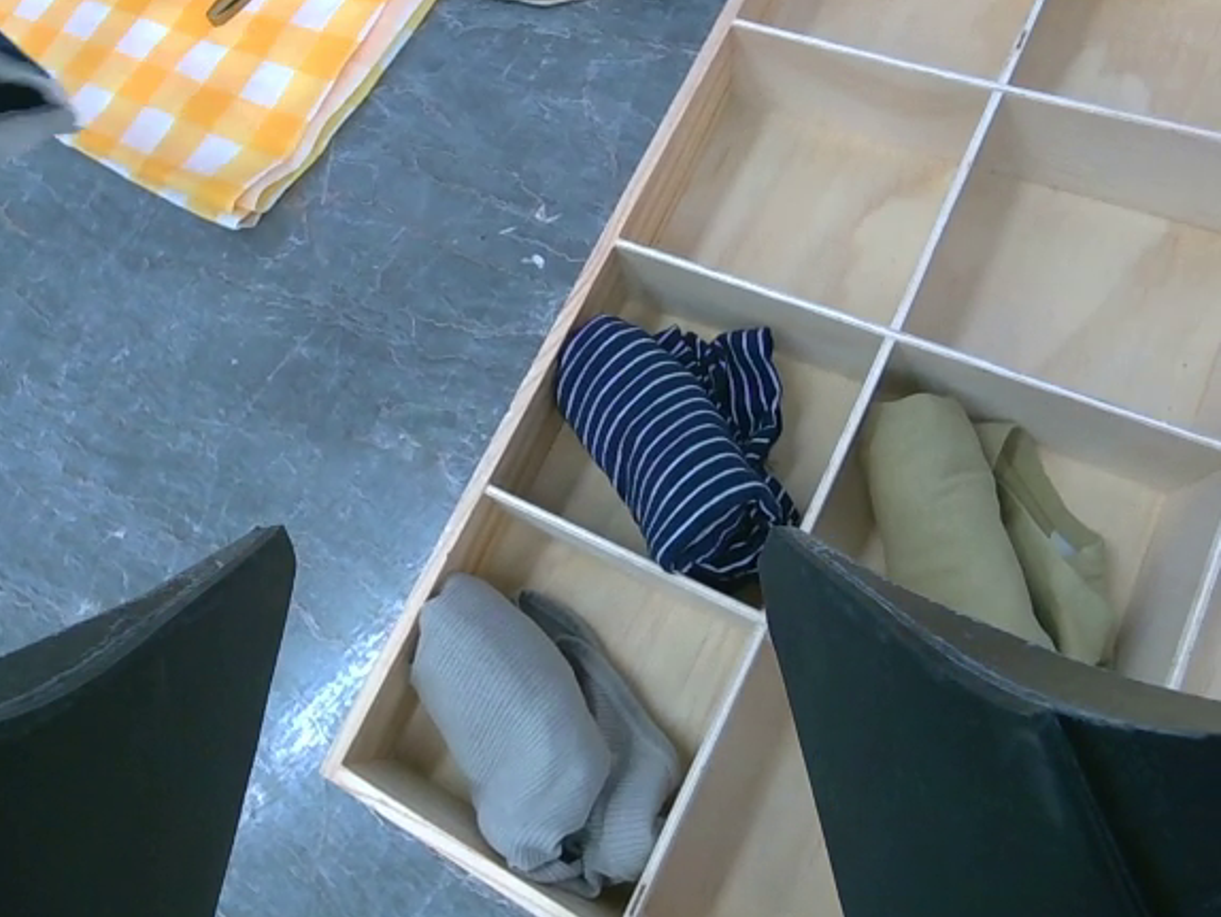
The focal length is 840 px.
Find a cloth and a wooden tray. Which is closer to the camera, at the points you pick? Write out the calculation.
Cloth: at (675, 413), depth ~ 28.1 cm
Wooden tray: at (934, 158), depth ~ 35.0 cm
Comparison: 28.1 < 35.0
Answer: cloth
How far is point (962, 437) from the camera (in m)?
0.282
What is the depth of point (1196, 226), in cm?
31.9
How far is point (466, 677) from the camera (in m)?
0.278
